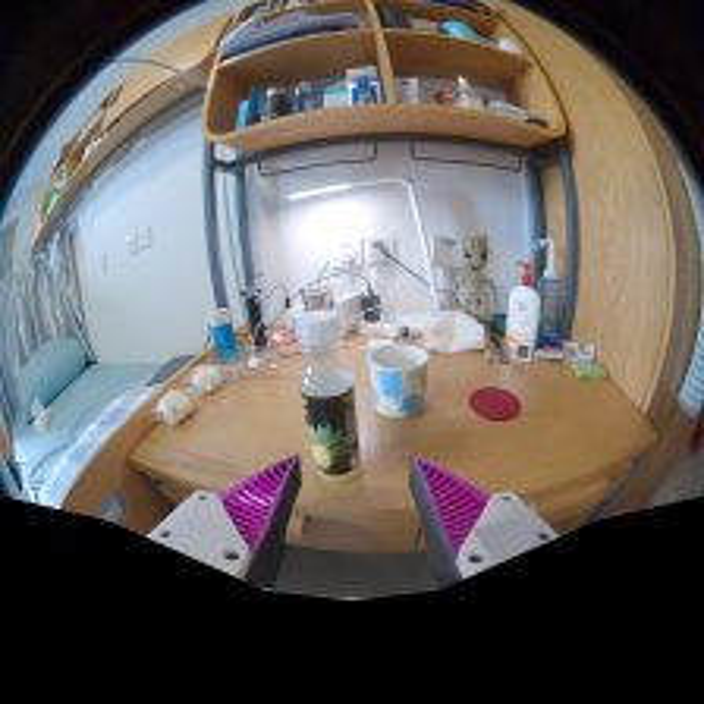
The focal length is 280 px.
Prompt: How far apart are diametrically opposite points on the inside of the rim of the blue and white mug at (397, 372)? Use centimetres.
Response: Approximately 7 cm

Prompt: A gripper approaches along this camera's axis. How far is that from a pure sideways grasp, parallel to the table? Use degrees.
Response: Approximately 24 deg

